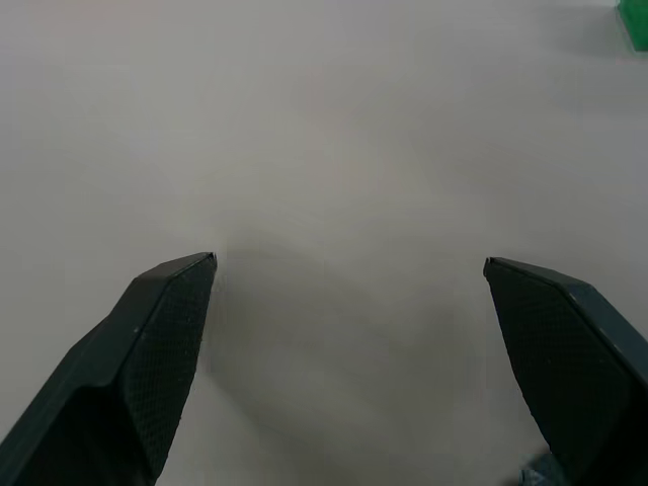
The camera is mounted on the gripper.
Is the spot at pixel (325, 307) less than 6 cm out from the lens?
No.
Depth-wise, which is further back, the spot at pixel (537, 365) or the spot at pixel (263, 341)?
The spot at pixel (263, 341).
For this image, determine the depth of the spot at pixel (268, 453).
About 8.7 cm.
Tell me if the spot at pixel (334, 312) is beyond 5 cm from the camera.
Yes.
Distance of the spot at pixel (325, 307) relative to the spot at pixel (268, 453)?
About 3.6 cm.
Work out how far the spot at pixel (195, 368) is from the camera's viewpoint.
About 8.4 cm.
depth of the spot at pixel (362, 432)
About 9.0 cm.
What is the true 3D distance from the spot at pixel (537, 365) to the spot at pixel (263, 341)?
About 6.0 cm.
